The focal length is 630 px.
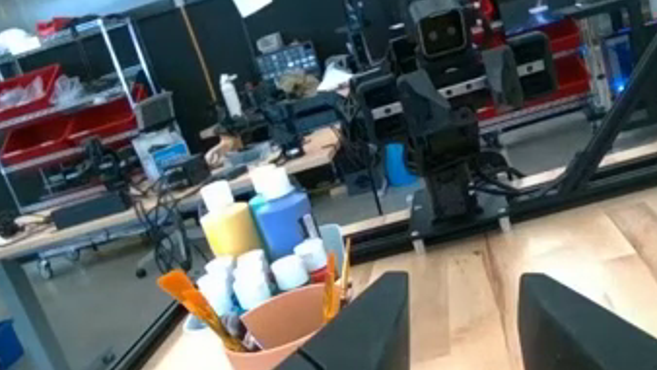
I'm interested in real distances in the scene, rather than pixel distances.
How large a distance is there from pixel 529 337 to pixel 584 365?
21 millimetres

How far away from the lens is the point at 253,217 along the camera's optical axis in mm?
622

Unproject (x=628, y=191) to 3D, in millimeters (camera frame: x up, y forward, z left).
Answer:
(-8, 710, -358)

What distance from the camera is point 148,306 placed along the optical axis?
3.62 m

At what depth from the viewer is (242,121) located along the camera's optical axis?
2.37 m

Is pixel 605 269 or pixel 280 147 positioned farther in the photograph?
pixel 280 147

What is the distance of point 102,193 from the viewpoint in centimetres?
239.1

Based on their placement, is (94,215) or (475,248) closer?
(475,248)

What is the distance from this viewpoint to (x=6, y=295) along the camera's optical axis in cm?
275.2

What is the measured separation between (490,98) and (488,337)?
23.8 cm

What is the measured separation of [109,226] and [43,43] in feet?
10.00

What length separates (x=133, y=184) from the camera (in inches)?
96.47

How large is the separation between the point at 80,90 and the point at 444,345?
457.8 centimetres

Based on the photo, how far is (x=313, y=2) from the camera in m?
4.68

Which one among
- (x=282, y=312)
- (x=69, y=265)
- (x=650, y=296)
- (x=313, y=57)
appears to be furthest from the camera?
(x=69, y=265)

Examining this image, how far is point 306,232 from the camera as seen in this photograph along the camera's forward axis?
0.59 m

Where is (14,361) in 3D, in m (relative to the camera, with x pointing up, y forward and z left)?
(-0.844, 3.187, 1.483)

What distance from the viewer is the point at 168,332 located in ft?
2.53

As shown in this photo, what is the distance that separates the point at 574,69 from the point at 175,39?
2.88 meters

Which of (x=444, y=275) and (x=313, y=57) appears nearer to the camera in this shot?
(x=444, y=275)

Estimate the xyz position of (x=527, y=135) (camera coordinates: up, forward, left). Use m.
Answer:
(0.368, 4.538, -1.484)

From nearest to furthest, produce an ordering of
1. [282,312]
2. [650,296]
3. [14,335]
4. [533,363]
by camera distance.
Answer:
[533,363] < [282,312] < [650,296] < [14,335]

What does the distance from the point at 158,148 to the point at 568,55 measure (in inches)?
111.10
